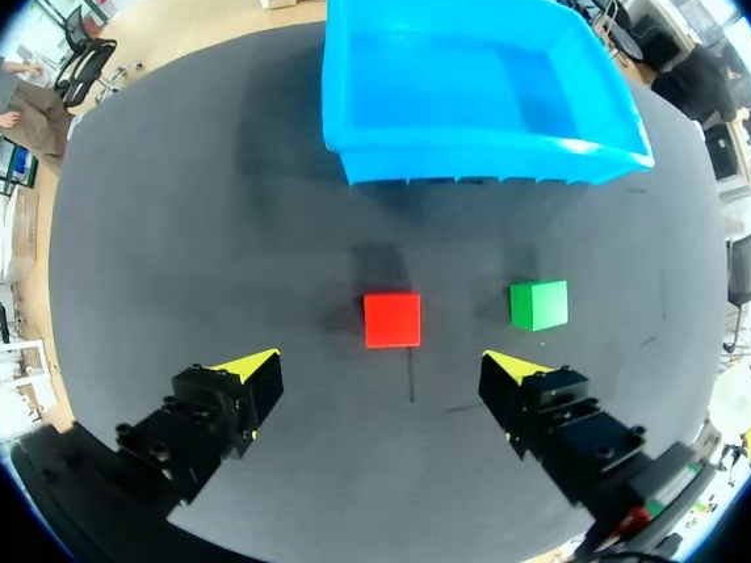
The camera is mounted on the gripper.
> I'd like to know the width of the red cube at (393, 319).
roughly 3.1 cm
> Given the red cube at (393, 319) and the empty blue box at (473, 148), return the one closer to the camera.
the empty blue box
> Give me the range from the camera to the green cube at (537, 305).
roughly 14.7 cm
